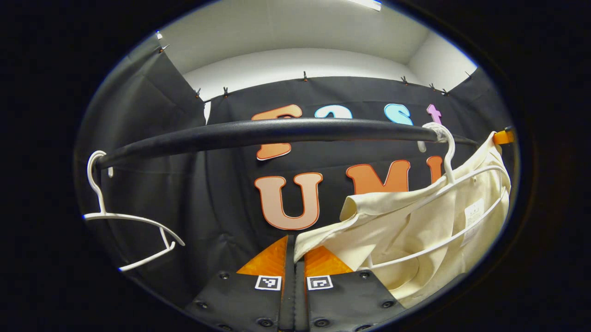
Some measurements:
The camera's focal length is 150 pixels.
depth reading for the black rail @ 276,131: 9.2 cm
the spot at 361,168/the spot at 261,109 closer to camera: the spot at 361,168
the spot at 286,107 range from camera: 76.4 cm
the spot at 256,206 depth: 69.5 cm
closer: the spot at 240,239 or the spot at 202,114: the spot at 240,239
